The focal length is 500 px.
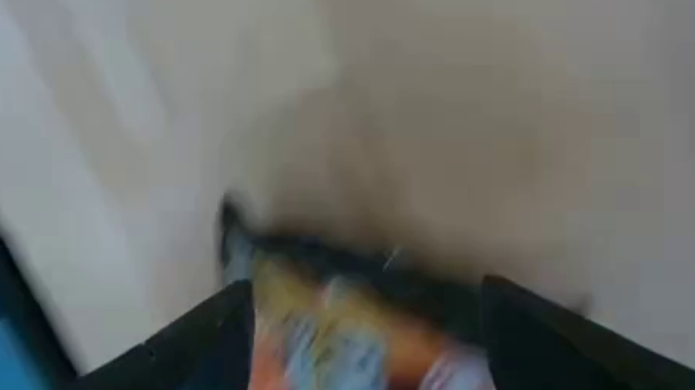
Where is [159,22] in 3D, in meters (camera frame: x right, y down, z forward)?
(-0.068, -0.062, 0.177)

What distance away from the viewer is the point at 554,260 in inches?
6.41

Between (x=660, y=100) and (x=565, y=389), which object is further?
(x=660, y=100)

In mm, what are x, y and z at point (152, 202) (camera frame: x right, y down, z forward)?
(-79, 3, 196)

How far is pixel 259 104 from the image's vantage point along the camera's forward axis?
6.91 inches

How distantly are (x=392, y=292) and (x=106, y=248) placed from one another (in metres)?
0.129

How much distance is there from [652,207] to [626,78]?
0.039 metres

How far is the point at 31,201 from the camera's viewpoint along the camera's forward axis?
0.213 m

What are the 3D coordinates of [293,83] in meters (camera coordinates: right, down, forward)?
(-0.019, -0.038, 0.171)

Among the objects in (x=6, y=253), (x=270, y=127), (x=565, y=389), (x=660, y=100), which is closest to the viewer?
(x=565, y=389)

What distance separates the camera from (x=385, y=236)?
0.175 metres

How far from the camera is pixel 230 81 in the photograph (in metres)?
0.176

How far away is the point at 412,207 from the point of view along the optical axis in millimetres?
170

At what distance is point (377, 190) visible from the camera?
17.2 centimetres

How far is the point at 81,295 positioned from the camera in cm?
21.9

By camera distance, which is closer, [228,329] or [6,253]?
[228,329]

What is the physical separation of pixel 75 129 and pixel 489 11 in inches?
6.37

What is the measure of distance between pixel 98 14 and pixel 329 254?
0.408ft

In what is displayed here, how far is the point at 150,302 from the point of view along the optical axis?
20.9cm

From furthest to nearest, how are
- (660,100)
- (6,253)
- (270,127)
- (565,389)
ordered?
(6,253) → (270,127) → (660,100) → (565,389)

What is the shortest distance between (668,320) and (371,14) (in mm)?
133

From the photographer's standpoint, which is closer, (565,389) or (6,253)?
(565,389)

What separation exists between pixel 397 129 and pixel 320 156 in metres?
0.028
